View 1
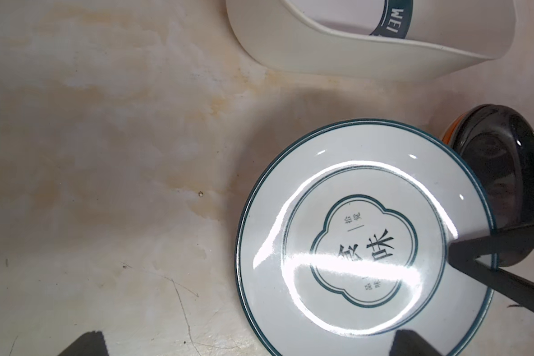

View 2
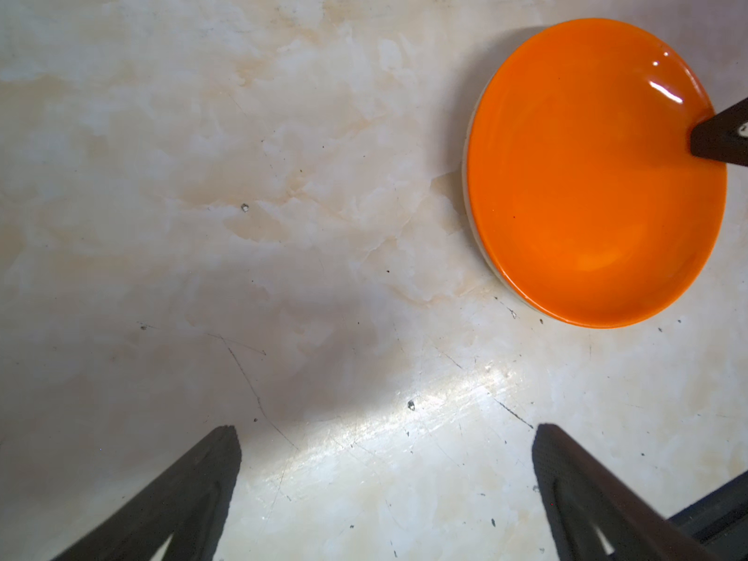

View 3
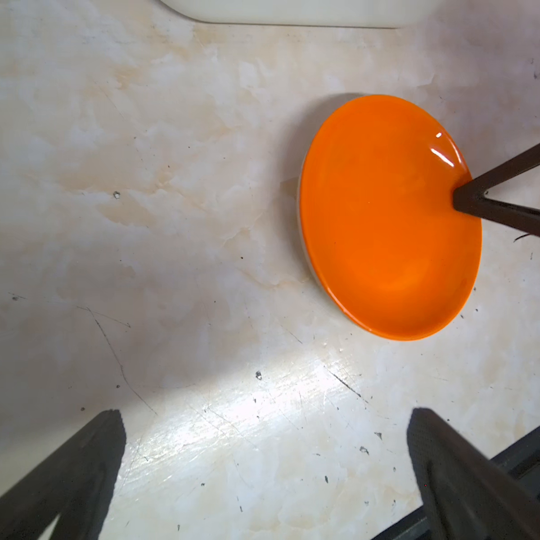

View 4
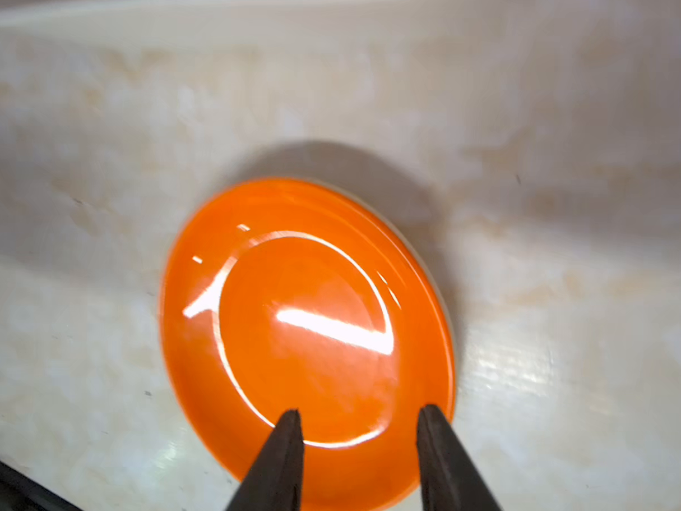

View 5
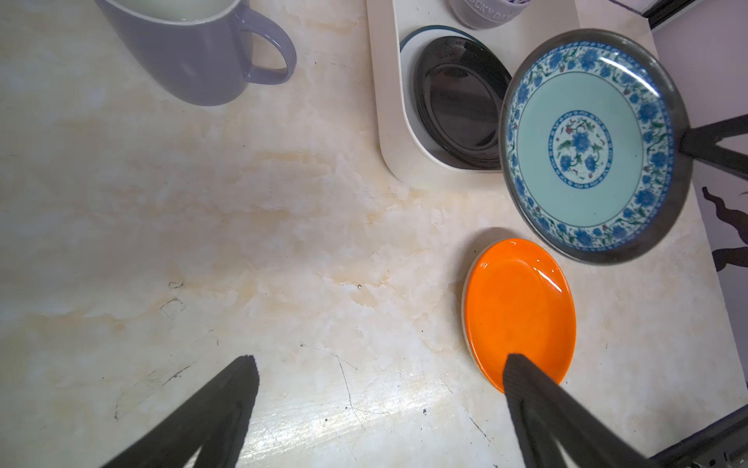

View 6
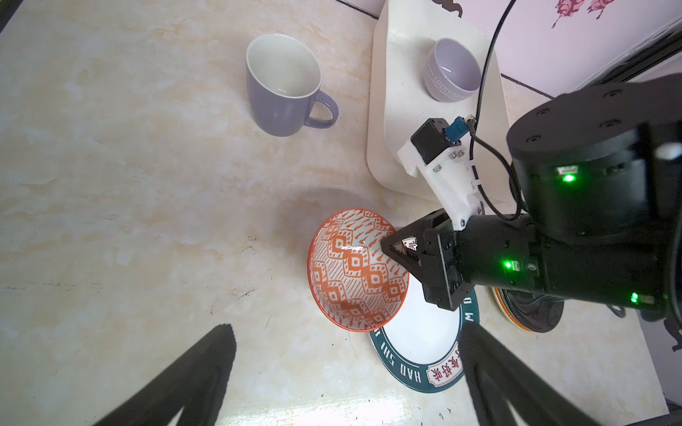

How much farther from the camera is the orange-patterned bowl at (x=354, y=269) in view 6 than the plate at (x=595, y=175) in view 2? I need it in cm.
9.3 cm
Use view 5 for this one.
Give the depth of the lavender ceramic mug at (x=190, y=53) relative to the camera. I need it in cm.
16.6 cm
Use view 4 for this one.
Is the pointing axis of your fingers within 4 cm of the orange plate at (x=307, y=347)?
No
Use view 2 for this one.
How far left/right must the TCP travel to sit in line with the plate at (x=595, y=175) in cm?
Right 13.1 cm
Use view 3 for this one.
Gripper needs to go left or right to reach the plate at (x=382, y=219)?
Right
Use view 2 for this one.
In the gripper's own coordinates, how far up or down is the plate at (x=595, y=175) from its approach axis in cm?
Up 5.0 cm
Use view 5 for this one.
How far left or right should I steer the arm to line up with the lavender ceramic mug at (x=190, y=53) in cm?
Left 11.7 cm
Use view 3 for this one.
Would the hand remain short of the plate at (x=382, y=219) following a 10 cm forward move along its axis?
Yes
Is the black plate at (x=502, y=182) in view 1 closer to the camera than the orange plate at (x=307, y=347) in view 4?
No
